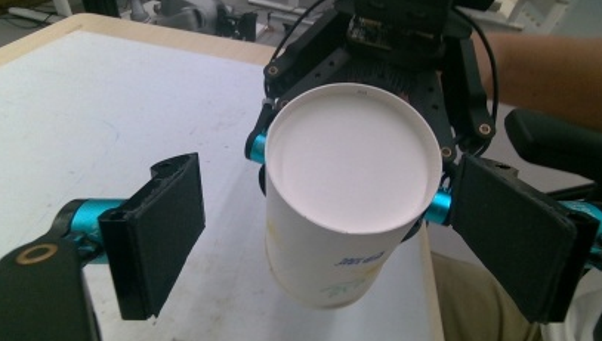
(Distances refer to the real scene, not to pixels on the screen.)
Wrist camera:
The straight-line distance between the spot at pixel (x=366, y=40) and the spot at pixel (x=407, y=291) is 185 mm.
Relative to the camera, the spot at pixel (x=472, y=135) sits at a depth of 154 mm.
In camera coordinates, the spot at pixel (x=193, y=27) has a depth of 1728 mm.
